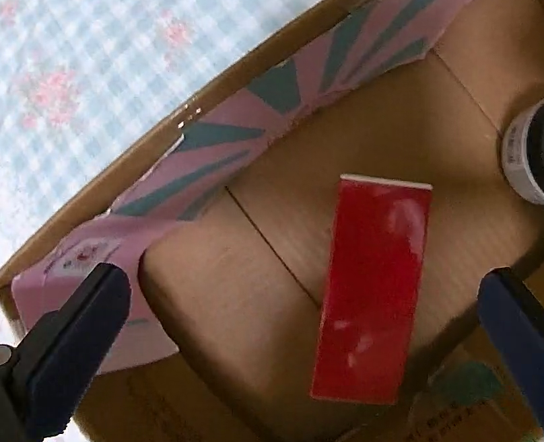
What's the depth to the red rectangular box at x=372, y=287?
The red rectangular box at x=372, y=287 sits about 16.5 cm away.

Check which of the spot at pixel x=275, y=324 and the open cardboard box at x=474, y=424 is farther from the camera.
That would be the spot at pixel x=275, y=324.

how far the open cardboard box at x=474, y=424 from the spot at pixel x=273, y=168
That's roughly 14.9 cm.

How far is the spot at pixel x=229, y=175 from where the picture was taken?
Estimated at 19.2 cm.

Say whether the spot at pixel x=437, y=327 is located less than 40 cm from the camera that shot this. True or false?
True

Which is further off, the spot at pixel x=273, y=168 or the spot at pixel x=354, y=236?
The spot at pixel x=273, y=168.

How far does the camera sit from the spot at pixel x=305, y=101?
The depth is 16.7 cm.

